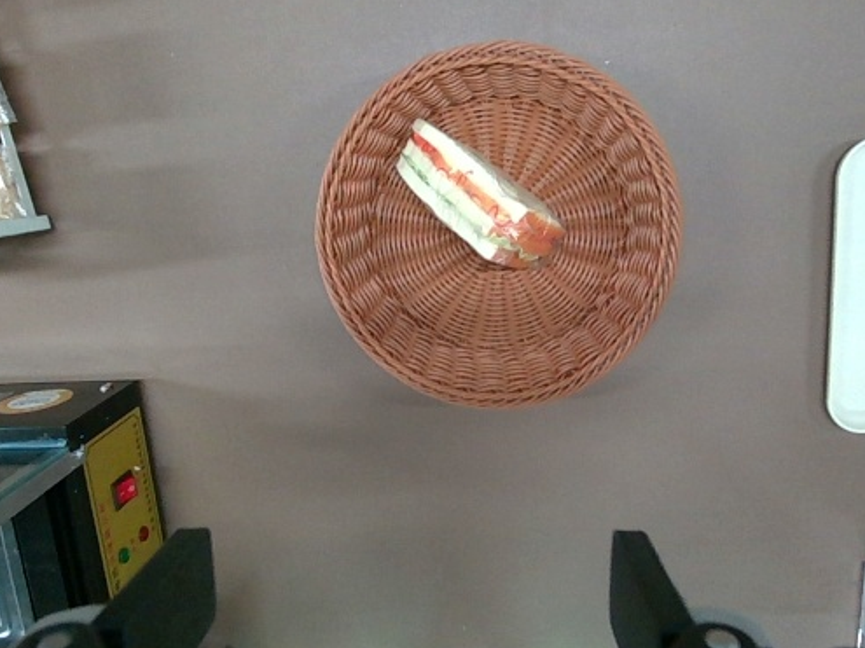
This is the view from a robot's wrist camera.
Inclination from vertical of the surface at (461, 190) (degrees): 43
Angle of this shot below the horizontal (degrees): 75
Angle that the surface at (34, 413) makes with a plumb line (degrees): 1
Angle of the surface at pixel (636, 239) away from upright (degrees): 32
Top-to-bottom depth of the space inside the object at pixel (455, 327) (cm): 4.6
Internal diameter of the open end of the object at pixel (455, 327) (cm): 27.2
